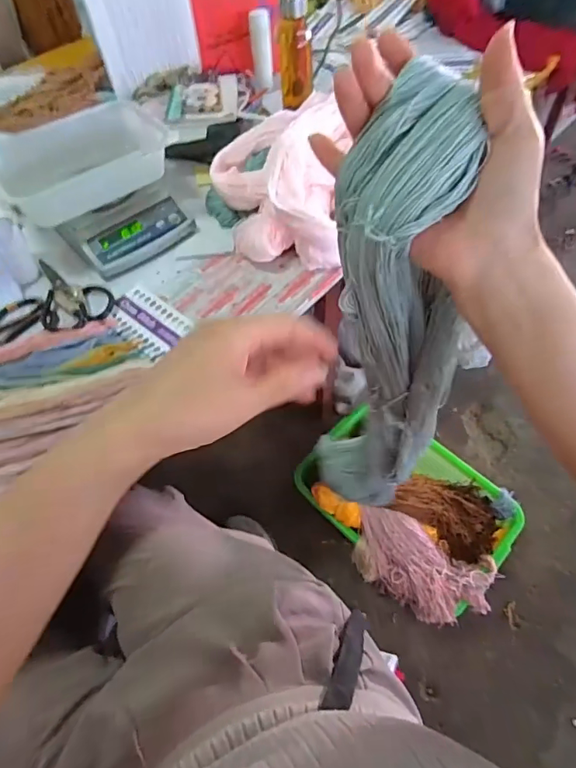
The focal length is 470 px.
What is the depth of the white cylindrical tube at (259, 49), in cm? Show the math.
Edges: (258, 8), (264, 90)
Actual size ≈ 18.9 cm
Apparent size = √((264 − 258)² + (90 − 8)²) = 82 px
Depth = focal length × actual size / apparent size = 470 × 18.9 / 82 = 108.3 cm
